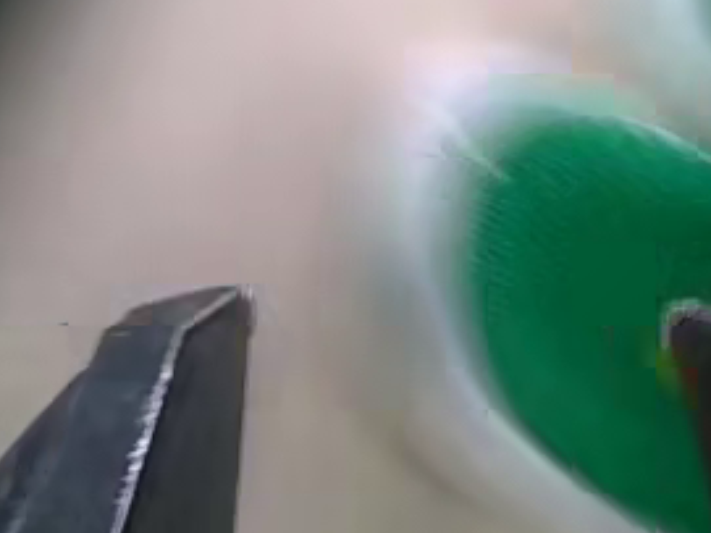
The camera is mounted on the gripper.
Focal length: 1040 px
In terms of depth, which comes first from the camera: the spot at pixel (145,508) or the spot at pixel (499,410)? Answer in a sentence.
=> Comparing the spot at pixel (145,508) and the spot at pixel (499,410), the smaller distance from the camera belongs to the spot at pixel (145,508).
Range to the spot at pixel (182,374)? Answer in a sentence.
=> Looking through the camera, the spot at pixel (182,374) is about 7.8 cm away.
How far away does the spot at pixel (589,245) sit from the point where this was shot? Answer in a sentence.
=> The camera sees the spot at pixel (589,245) at a depth of 16.4 cm.
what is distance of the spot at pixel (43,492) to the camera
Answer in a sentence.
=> The distance between the lens and the spot at pixel (43,492) is 6.6 cm.
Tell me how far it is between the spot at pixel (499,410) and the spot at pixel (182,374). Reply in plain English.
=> Straight-line distance, the spot at pixel (499,410) to the spot at pixel (182,374): 8.0 cm.
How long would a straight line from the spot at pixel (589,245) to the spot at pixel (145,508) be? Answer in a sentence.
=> The distance separating the spot at pixel (589,245) and the spot at pixel (145,508) is roughly 11.1 cm.
